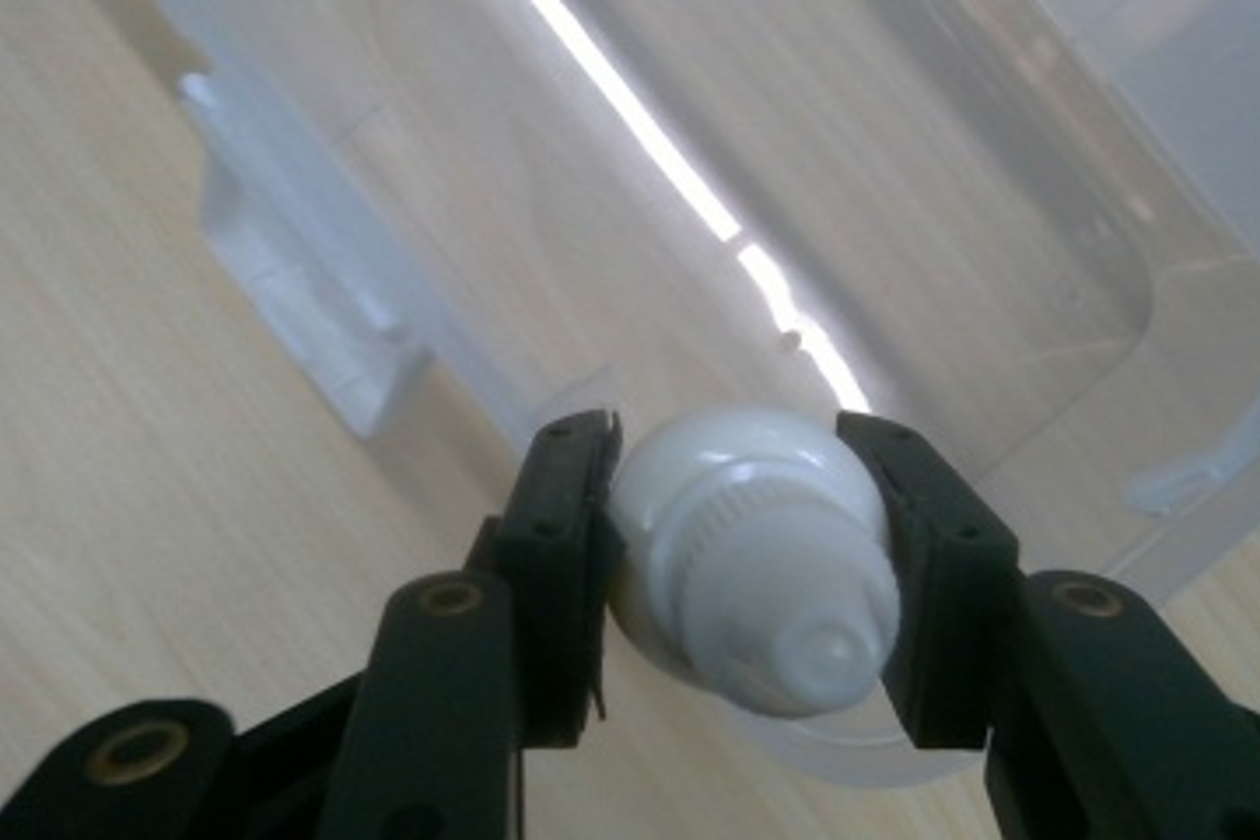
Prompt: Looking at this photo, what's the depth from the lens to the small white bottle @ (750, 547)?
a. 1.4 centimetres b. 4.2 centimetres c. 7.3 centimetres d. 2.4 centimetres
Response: c

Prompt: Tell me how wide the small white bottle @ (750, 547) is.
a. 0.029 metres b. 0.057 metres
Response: a

